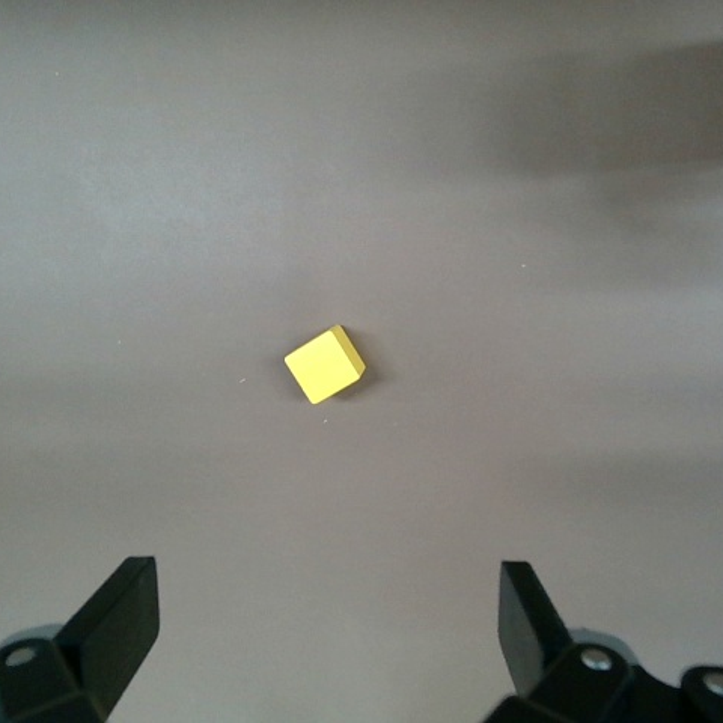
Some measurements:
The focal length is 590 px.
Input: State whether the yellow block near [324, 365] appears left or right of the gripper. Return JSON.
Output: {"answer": "left"}
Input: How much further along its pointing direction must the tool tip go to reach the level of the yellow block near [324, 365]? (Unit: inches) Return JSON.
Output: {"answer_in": 13.4}
